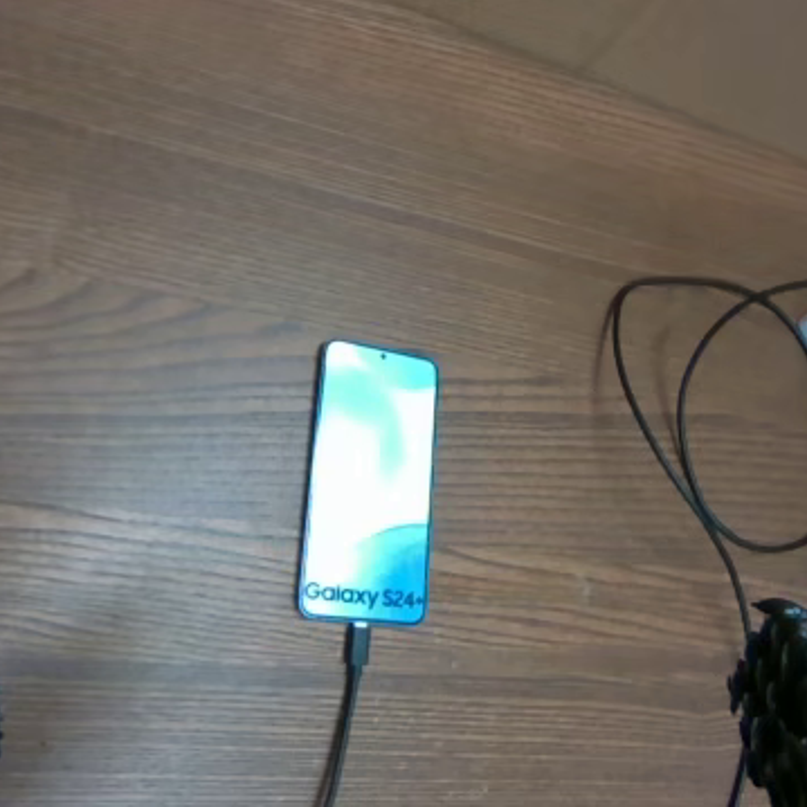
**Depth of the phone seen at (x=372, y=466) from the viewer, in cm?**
42.2 centimeters

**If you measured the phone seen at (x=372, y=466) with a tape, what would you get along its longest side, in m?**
0.155 meters

